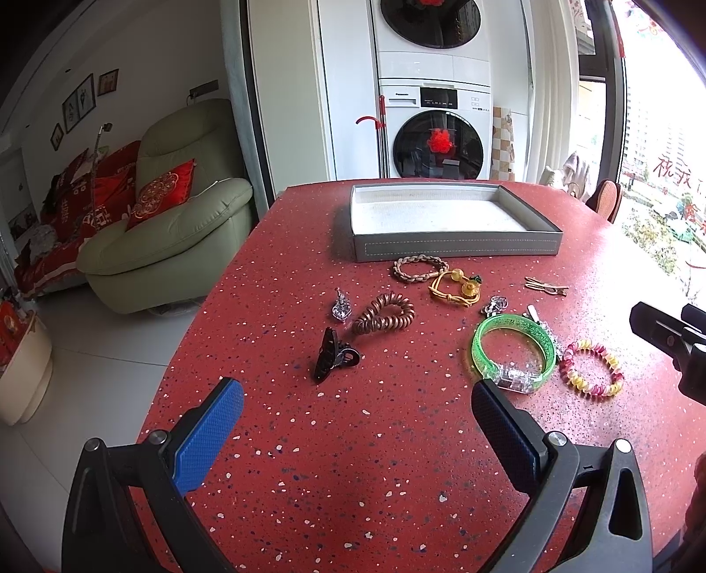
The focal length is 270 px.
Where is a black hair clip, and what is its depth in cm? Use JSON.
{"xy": [334, 355], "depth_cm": 19.4}
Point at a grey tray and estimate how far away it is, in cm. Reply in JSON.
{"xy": [405, 217], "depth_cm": 41.0}
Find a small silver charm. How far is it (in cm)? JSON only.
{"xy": [342, 309], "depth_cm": 25.6}
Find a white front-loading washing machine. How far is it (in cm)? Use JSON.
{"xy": [440, 126], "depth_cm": 114.4}
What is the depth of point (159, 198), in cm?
103.1
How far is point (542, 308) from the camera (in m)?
0.237
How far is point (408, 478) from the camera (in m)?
0.138
